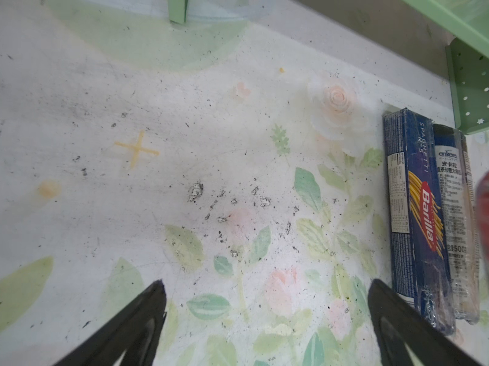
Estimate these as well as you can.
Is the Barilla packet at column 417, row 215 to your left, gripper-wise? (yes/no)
no
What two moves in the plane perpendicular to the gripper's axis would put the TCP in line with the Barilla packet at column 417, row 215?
right: 18.3 cm; down: 6.6 cm
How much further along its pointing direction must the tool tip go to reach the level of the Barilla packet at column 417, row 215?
14.4 cm
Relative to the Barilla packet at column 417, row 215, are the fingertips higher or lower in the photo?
lower
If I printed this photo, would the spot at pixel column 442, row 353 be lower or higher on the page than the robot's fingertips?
lower
